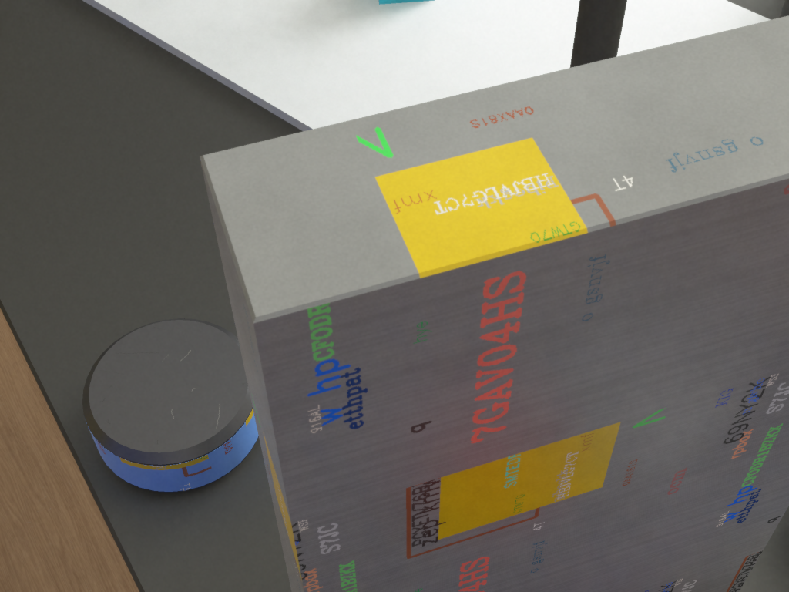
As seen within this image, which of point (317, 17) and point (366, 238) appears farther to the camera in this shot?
point (317, 17)

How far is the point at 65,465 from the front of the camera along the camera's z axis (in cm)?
156.7

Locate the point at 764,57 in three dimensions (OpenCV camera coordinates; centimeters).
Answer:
(9.3, -6.0, 27.4)

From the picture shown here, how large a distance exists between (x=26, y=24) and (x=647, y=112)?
23.83 inches

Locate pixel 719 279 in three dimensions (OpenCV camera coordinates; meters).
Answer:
(0.081, -0.004, 0.272)

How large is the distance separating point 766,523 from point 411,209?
0.25 m

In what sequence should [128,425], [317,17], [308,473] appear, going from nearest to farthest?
[308,473], [128,425], [317,17]

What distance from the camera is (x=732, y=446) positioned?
354 mm

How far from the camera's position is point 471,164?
251 millimetres

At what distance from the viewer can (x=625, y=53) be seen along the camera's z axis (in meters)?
0.72

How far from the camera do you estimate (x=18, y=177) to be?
66.4cm

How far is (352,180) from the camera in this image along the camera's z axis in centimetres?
24.9

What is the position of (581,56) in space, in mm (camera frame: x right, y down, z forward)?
(82, -104, 475)

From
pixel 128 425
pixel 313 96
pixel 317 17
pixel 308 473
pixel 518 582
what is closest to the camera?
pixel 308 473

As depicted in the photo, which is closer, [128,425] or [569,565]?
[569,565]

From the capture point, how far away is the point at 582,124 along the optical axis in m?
0.26

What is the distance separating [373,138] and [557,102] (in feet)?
0.15

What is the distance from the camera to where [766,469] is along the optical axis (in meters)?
0.38

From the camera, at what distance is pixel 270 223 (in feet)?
0.79

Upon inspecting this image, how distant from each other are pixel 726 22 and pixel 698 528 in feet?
1.46

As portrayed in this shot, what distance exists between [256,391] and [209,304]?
0.32 m

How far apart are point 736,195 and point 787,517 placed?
12.52 inches

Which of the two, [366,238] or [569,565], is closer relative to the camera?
[366,238]
